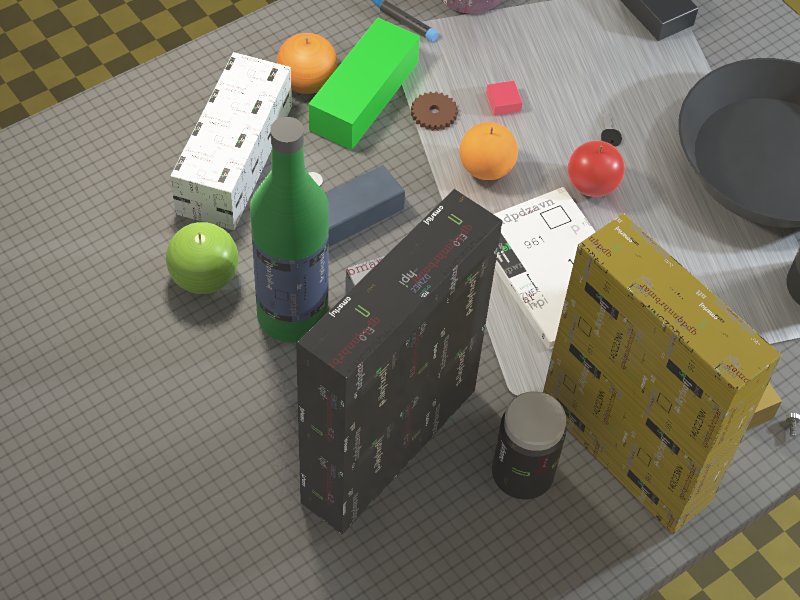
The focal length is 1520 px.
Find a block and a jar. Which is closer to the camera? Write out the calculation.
Block: at (504, 98), depth ~ 177.9 cm
Jar: at (529, 445), depth ~ 142.1 cm
Comparison: 142.1 < 177.9
Closer: jar
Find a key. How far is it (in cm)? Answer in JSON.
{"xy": [610, 132], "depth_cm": 177.5}
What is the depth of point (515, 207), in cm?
169.3
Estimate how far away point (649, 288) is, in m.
1.32
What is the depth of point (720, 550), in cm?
230.8
